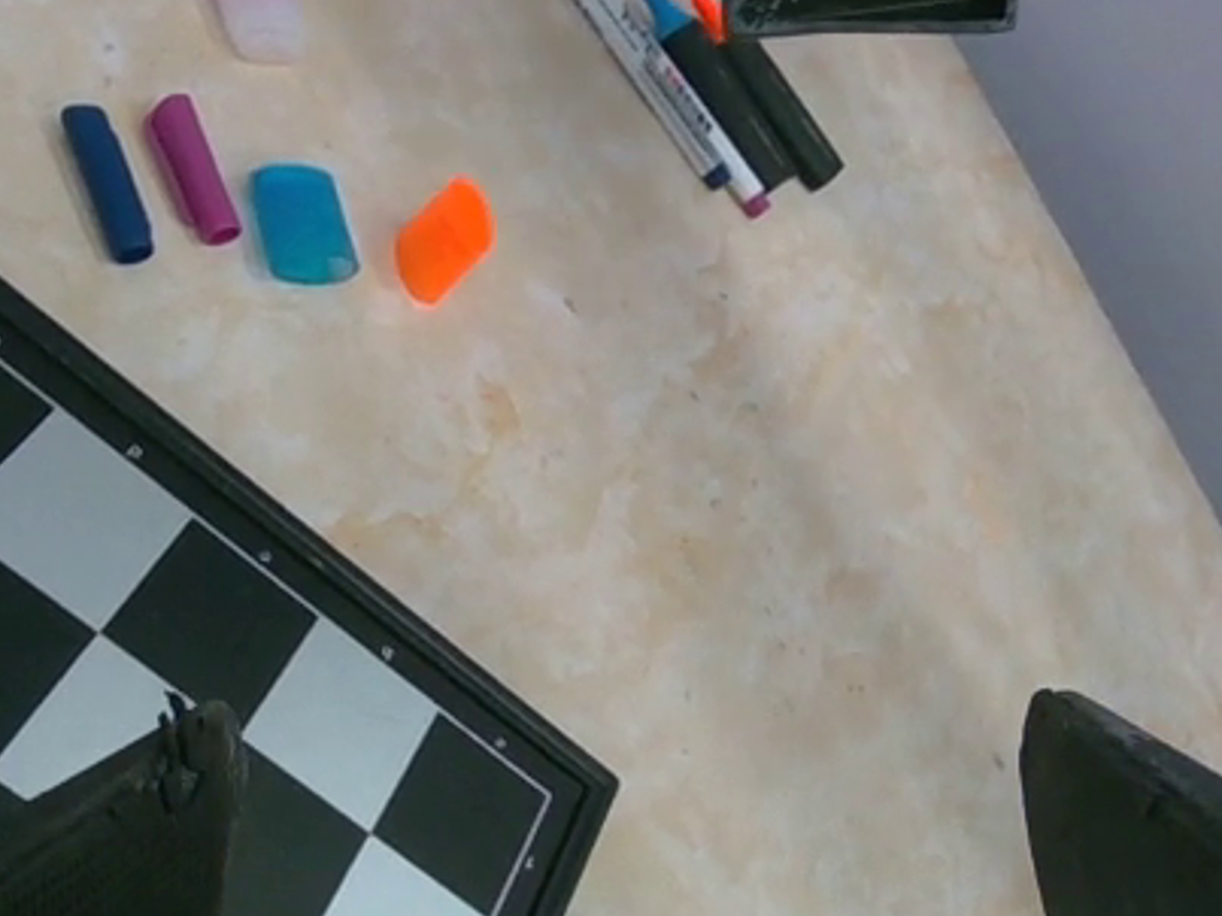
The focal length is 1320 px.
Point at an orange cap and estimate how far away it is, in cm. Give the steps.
Location: (444, 238)
Edge pixels: (403, 281), (483, 202)
Size in pixels = sqrt((483 - 403)**2 + (281 - 202)**2) = 112 px
Actual size ~ 3.4 cm
Distance from the camera = focal length * actual size / size in pixels = 1320 * 3.4 / 112 = 40.1 cm
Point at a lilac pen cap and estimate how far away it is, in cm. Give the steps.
Location: (177, 131)
Edge pixels: (163, 101), (222, 244)
Size in pixels = sqrt((222 - 163)**2 + (244 - 101)**2) = 155 px
Actual size ~ 4.3 cm
Distance from the camera = focal length * actual size / size in pixels = 1320 * 4.3 / 155 = 36.6 cm
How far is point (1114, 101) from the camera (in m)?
0.732
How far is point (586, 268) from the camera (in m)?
0.456
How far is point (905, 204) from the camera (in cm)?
61.5
